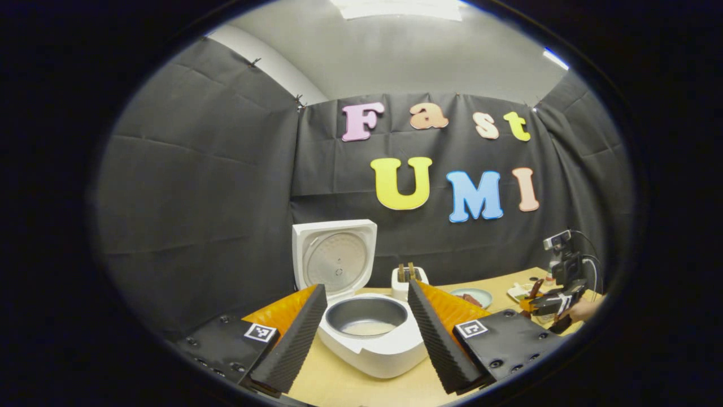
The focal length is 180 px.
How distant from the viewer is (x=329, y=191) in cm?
107.9

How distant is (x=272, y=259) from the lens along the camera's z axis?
88.2 centimetres

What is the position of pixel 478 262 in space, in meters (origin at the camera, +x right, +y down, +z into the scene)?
(0.670, 0.357, 0.850)

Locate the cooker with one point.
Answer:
[370, 333]

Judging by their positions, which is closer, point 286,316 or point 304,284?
point 286,316

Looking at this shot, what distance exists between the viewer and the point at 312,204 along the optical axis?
3.576 feet

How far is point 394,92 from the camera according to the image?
1086 millimetres

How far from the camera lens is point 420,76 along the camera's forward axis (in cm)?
189.7

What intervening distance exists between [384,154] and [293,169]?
0.63 m

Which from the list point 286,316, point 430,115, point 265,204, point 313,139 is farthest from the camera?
point 313,139

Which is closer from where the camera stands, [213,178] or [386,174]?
[213,178]

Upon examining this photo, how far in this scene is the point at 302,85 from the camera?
202.5cm

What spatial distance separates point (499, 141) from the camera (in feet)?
2.80

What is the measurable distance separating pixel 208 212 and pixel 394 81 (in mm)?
2986

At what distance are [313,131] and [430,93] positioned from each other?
3.050 feet

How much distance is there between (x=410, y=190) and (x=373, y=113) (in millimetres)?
663

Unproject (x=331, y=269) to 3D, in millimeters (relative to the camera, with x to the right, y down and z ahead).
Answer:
(-89, 200, 485)

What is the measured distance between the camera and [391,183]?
39.87 inches
